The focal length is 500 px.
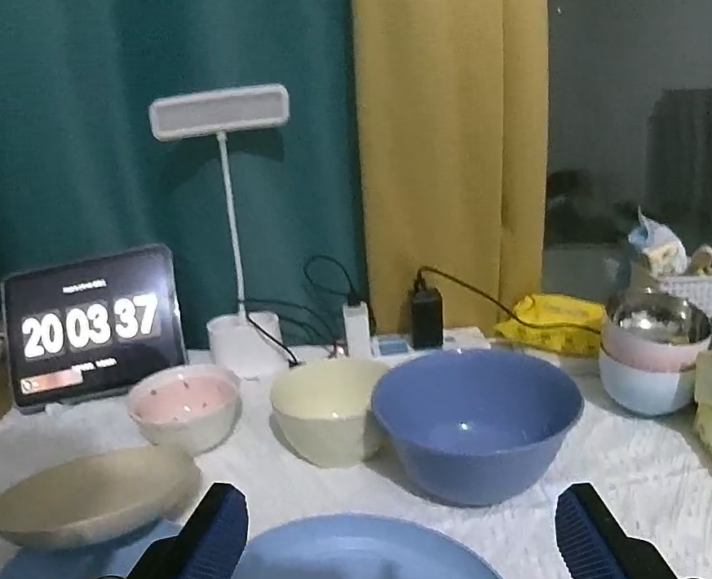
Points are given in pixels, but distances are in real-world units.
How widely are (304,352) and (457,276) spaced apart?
22.3 centimetres

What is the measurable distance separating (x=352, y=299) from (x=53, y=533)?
16.58 inches

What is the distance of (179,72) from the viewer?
1.863 feet

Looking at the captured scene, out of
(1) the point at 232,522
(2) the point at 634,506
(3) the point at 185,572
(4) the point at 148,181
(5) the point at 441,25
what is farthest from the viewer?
(4) the point at 148,181

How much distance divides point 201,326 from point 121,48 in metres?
0.405

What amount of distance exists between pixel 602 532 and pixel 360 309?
1.677ft

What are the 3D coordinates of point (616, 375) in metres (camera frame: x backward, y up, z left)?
(-0.434, -0.079, -0.252)

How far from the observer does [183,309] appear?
2.181 ft

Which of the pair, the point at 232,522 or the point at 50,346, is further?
the point at 50,346

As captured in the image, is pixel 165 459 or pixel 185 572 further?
pixel 165 459

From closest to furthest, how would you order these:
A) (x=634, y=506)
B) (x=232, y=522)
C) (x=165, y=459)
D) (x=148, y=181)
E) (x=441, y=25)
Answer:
(x=232, y=522) → (x=634, y=506) → (x=165, y=459) → (x=441, y=25) → (x=148, y=181)

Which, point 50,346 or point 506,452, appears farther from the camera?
point 50,346

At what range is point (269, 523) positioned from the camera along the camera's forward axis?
366mm

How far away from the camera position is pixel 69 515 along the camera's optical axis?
366mm

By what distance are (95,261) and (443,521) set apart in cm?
52.9

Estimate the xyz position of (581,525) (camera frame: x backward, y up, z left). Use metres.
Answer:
(-0.086, -0.047, -0.046)

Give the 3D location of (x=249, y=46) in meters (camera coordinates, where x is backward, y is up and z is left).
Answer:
(-0.563, 0.303, 0.136)

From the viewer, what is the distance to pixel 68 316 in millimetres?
575

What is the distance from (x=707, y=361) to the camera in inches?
14.04

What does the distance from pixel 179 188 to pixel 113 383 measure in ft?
0.848

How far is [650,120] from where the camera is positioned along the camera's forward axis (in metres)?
0.842

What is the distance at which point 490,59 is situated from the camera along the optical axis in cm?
50.8

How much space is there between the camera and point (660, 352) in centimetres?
39.0
